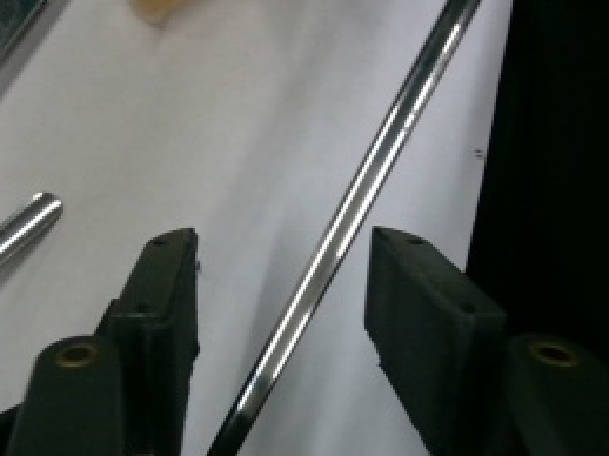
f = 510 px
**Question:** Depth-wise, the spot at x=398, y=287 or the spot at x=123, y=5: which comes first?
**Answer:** the spot at x=398, y=287

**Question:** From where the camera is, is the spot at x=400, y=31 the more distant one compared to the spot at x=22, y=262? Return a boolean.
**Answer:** true

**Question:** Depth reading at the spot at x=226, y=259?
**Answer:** approx. 14.5 cm

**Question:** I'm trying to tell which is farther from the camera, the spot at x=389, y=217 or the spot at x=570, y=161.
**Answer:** the spot at x=570, y=161

